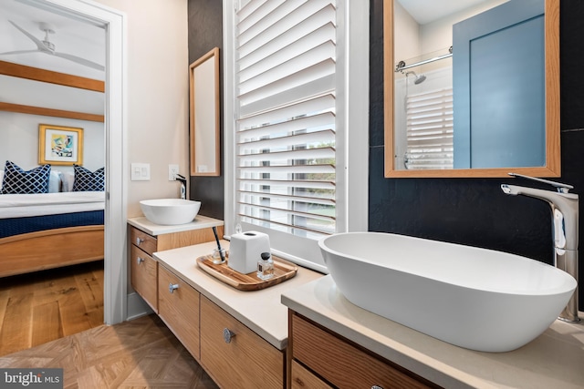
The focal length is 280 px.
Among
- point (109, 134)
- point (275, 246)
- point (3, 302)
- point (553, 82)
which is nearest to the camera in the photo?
point (553, 82)

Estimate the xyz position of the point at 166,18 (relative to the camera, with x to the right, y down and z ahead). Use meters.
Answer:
(-1.00, -1.40, 2.22)

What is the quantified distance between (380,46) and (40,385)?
7.28 ft

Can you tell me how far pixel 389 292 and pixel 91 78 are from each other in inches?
205

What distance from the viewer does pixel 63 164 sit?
4770 millimetres

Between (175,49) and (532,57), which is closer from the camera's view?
(532,57)

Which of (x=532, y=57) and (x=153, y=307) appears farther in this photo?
(x=153, y=307)

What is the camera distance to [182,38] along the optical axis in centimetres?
232

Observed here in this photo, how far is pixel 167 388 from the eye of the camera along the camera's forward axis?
1.38 meters

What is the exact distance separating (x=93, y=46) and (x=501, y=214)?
4066 mm

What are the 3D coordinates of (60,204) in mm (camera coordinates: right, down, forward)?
(-2489, 108, 3008)

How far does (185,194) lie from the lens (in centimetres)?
228

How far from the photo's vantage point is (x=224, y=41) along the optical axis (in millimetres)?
1852

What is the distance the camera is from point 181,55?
90.7 inches

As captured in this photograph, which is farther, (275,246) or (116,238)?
(116,238)

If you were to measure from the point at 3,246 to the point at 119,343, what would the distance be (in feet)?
6.18

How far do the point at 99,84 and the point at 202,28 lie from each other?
3069 mm

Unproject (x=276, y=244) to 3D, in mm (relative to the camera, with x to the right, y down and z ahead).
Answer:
(-89, 278, 1551)

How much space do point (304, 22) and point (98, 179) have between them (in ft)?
15.1

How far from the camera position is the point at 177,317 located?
1.37 m

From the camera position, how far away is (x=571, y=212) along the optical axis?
0.60 m

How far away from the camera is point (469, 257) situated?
0.78 metres

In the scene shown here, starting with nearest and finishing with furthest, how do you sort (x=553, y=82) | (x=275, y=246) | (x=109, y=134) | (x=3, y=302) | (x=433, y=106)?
(x=553, y=82) → (x=433, y=106) → (x=275, y=246) → (x=109, y=134) → (x=3, y=302)
